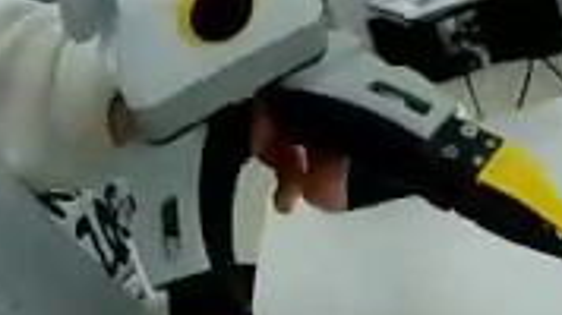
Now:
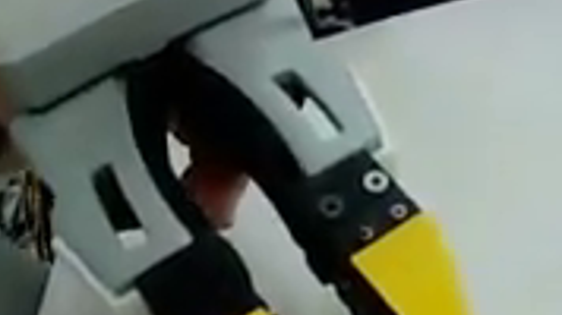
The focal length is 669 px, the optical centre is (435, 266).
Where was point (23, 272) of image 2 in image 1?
out of view
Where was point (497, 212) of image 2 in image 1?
out of view
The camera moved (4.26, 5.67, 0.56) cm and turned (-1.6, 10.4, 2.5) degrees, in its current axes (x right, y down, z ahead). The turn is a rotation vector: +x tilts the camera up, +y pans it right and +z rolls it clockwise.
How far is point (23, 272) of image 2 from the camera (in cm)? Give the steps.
In image 1: out of view, so can't triangulate
Estimated depth ≈ 29.4 cm
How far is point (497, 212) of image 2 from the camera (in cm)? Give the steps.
In image 1: out of view, so can't triangulate
Estimated depth ≈ 25.2 cm
